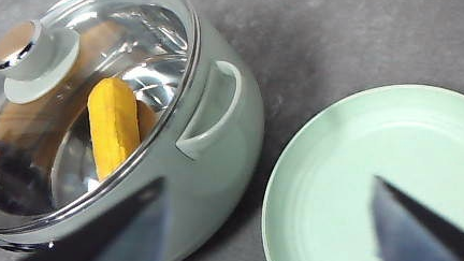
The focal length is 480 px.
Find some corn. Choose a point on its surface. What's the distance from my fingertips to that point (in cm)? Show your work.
Where the fingertips would meet: at (270, 188), depth ≈ 13.4 cm
Corn: at (113, 126), depth ≈ 42.1 cm
Forward = object depth - fingertip depth = 42.1 - 13.4 = 28.7 cm
Right of the fingertips ≈ -13.7 cm
Down from the fingertips ≈ 0.1 cm
Distance = √(forward² + right² + down²) = √(28.7² + (-13.7)² + 0.1²) = 31.8 cm
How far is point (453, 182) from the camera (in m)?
0.36
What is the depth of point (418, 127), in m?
0.39
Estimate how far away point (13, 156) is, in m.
0.44
